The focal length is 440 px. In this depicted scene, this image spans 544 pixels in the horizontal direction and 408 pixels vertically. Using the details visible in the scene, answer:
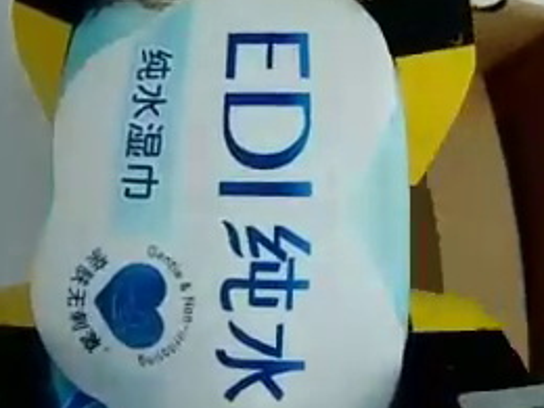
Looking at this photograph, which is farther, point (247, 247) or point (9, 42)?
point (9, 42)

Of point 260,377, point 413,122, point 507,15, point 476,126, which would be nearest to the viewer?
point 260,377

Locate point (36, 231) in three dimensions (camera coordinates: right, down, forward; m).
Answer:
(-0.128, 0.021, 0.221)

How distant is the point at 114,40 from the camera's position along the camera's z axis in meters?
0.09

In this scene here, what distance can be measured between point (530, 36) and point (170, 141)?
277 millimetres

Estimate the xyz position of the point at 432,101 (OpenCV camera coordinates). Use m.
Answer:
(0.038, -0.022, 0.096)

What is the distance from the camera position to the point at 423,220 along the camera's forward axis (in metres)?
0.18

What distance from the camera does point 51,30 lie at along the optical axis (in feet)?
0.31

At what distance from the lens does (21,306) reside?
84 millimetres

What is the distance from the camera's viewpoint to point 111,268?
7.5 cm

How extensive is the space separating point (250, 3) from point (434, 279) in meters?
0.14

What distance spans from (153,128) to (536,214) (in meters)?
0.29

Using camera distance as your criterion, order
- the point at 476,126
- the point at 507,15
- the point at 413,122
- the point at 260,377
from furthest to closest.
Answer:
1. the point at 476,126
2. the point at 507,15
3. the point at 413,122
4. the point at 260,377

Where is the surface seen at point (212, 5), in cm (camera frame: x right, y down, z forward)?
(-1.2, -4.2, 8.6)

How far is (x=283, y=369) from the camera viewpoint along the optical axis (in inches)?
2.82

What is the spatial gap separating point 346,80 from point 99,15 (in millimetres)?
58

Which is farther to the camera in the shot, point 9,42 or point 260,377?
point 9,42

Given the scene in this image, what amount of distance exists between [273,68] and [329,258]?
0.04 m

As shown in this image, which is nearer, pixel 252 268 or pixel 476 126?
pixel 252 268

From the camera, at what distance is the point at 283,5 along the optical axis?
86 mm

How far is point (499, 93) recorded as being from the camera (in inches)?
11.83

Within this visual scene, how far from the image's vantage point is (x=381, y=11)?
0.09 meters

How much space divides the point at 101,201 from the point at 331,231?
4.2cm
